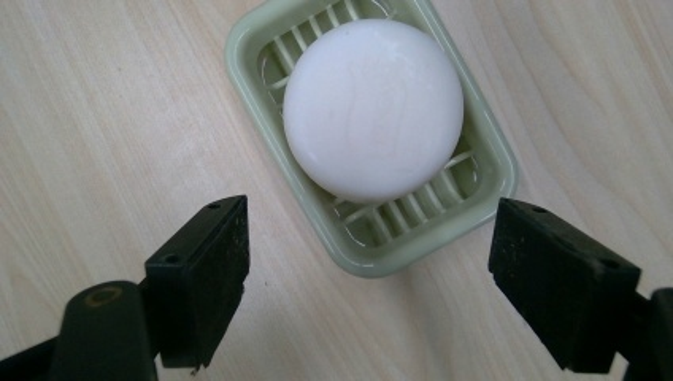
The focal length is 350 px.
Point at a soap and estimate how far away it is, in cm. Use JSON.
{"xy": [373, 108], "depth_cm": 11.7}
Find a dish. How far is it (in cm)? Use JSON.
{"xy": [491, 159], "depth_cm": 14.5}
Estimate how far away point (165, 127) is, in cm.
17.7
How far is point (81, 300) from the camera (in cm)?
6.2
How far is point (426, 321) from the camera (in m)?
0.176
